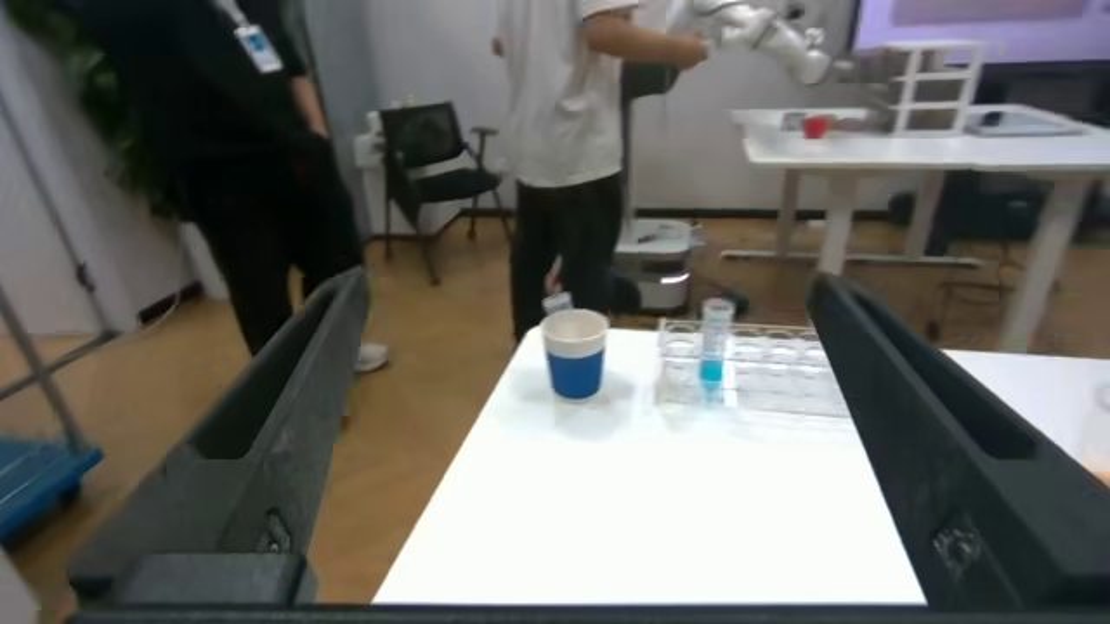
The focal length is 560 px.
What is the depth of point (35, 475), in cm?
149.1
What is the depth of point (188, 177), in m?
1.480
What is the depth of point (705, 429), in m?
0.613
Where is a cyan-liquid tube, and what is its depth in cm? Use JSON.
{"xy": [718, 311], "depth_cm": 60.3}
